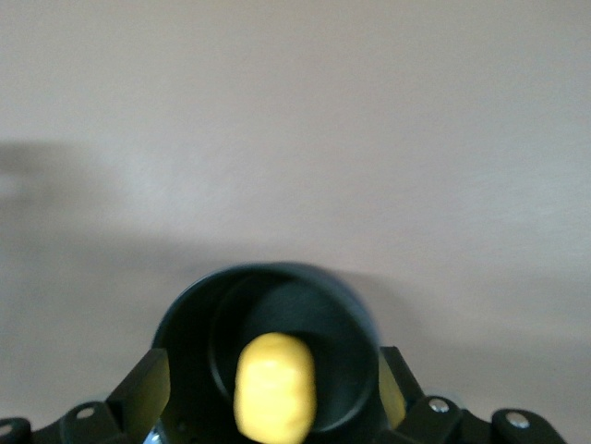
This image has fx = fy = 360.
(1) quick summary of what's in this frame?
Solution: A dark round container with a yellow, rounded object in it sits between the gripper's black fingers, against a plain pale surface.
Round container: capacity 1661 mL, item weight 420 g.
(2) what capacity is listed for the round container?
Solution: The listed capacity is 1661 mL.
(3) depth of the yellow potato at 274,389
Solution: I'd estimate 264 millimeters.
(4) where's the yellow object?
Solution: inside the round container
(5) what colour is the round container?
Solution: It's very dark, close to black with a bluish tint.
